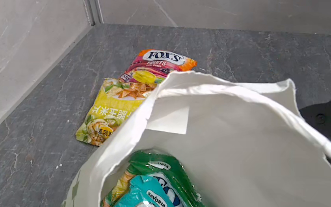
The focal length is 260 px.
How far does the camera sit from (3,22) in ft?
1.779

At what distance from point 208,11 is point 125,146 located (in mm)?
708

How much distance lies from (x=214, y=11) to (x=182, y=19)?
83 mm

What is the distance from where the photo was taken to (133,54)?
0.677 m

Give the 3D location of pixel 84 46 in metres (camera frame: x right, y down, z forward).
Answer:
(-0.232, -0.152, 0.730)

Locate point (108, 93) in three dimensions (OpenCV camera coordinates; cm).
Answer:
(-11.1, -1.8, 49.9)

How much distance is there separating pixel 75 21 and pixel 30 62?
20.6 centimetres

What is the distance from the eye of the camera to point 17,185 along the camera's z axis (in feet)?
1.359

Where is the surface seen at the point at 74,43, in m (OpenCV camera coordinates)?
(-0.270, -0.167, 0.752)

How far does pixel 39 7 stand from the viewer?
638mm

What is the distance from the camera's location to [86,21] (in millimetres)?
822

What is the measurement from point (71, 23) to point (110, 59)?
0.205 m

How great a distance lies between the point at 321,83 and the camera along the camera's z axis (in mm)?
549

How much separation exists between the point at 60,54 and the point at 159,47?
0.275 m

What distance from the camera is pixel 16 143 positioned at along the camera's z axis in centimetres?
48.8

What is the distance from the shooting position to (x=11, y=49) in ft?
1.874

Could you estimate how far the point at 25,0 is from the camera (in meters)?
0.595
